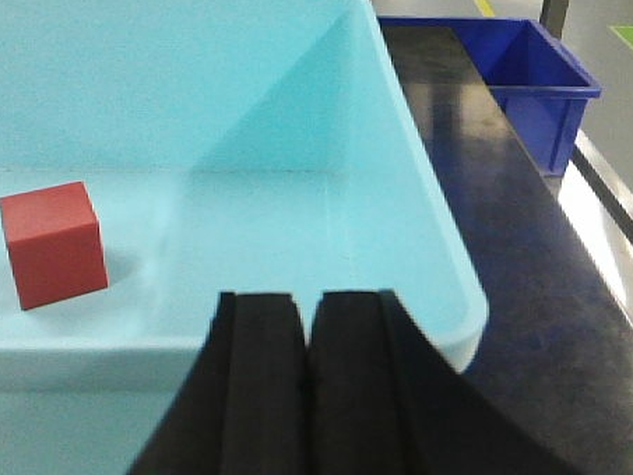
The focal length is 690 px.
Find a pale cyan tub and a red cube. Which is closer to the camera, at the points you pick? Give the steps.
Pale cyan tub: pixel (424, 217), depth: about 19.4 cm
Red cube: pixel (55, 243), depth: about 27.3 cm
Depths: 19.4 < 27.3
Answer: pale cyan tub
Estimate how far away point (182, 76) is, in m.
0.356
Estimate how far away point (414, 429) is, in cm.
7.8
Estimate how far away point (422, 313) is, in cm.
20.1
